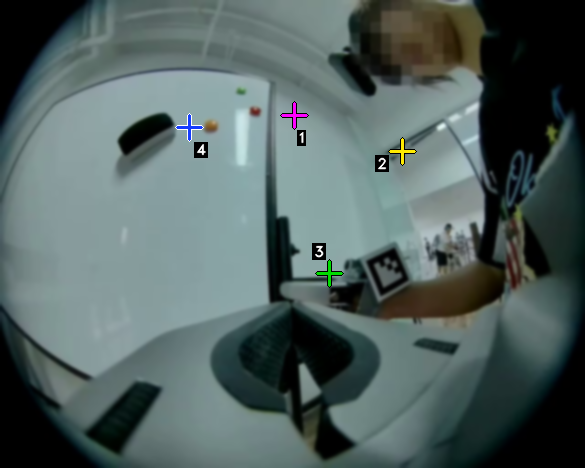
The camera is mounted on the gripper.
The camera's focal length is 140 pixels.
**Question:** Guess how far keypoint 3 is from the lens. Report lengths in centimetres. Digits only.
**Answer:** 88.4

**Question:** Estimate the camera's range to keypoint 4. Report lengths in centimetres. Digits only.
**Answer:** 20.1

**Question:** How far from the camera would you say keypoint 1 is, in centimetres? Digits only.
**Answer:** 113.9

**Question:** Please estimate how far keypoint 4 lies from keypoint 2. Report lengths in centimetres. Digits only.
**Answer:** 432.8

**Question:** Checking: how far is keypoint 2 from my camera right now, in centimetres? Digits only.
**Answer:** 266.3

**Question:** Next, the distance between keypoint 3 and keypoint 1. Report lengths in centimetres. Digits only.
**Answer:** 149.4

